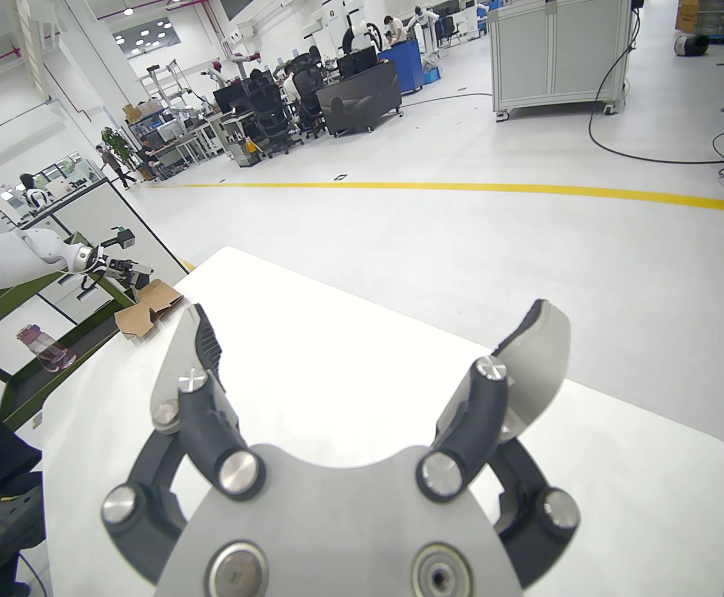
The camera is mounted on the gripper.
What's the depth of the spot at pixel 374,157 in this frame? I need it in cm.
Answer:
Approximately 274.4 centimetres.
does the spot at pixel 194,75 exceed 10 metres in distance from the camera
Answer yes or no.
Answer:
No
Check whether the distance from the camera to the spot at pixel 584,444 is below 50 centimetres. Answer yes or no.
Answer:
Yes
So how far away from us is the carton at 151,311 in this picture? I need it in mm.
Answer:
I'd estimate 607 millimetres.
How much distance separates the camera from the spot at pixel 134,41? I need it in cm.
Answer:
535.8 centimetres or so.
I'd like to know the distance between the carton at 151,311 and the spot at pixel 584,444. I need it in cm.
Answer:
79.3 centimetres
